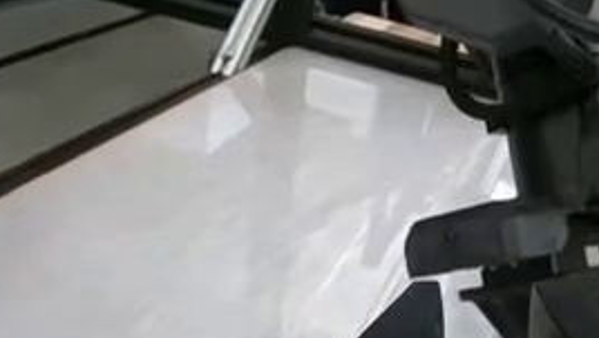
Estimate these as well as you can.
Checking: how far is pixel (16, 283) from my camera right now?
I'd estimate 39.4 cm.
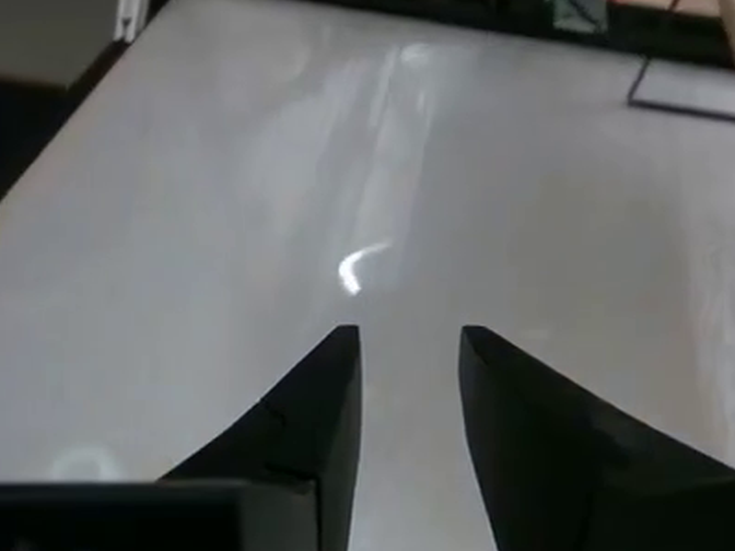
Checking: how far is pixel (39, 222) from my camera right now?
I'd estimate 43.4 cm.
